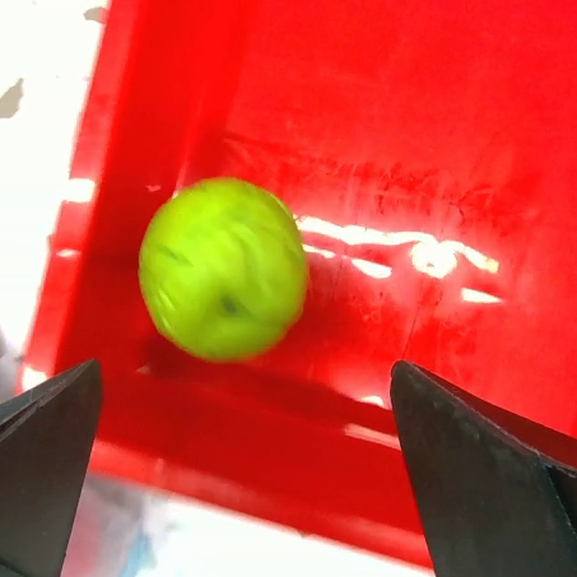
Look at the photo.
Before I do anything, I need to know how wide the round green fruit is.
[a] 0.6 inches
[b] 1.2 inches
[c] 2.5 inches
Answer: [c] 2.5 inches
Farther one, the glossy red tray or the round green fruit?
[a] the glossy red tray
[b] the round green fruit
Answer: [a] the glossy red tray
